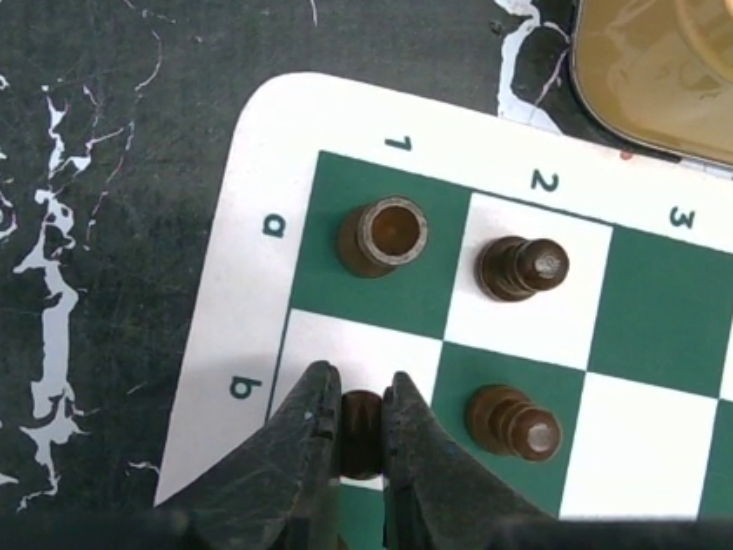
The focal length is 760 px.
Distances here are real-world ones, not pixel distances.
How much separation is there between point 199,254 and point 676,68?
0.355 ft

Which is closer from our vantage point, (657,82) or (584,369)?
(657,82)

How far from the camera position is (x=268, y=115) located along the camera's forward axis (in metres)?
0.174

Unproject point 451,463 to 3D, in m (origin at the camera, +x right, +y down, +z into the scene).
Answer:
(0.011, 0.024, 0.094)

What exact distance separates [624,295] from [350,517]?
0.280 feet

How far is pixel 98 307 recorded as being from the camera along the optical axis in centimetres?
16.7

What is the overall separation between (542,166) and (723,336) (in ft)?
0.209

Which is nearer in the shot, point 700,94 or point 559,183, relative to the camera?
point 700,94

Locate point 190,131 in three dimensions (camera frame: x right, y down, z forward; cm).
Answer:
(-4.0, -3.2, 17.2)

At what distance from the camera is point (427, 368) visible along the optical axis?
6.95 inches

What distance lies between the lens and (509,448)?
0.518 ft

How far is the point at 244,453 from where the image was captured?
9.8cm

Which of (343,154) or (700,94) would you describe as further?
(343,154)

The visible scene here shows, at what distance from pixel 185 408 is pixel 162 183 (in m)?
0.051

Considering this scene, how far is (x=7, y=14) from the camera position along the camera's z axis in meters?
0.167

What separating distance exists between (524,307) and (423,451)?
9.1 cm

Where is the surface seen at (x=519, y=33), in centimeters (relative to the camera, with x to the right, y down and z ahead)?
(3.8, -5.9, 18.6)

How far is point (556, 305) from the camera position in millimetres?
182

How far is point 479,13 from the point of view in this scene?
0.184 m

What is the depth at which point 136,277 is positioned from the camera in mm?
169
